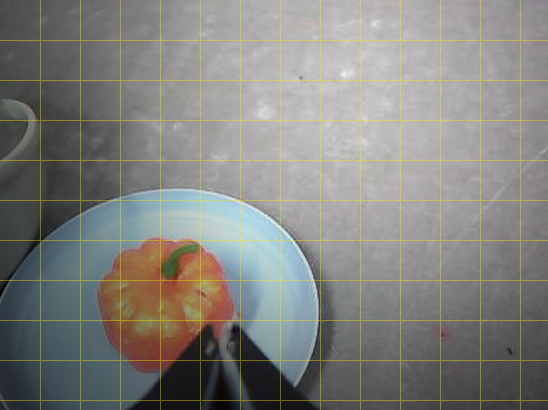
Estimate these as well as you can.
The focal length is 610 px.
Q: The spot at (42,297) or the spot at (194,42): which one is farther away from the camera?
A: The spot at (194,42)
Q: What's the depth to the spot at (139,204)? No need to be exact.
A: 17 inches
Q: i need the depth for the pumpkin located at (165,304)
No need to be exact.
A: 13 inches
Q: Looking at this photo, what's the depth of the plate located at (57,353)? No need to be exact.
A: 14 inches
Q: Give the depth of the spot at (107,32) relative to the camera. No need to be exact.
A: 24 inches
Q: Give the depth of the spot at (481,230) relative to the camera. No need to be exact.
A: 17 inches
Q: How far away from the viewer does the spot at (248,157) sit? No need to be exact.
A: 19 inches
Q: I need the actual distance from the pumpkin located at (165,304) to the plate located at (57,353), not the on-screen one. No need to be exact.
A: 4 inches
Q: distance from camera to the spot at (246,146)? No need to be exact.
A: 19 inches
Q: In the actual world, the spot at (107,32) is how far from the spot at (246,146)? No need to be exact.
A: 9 inches
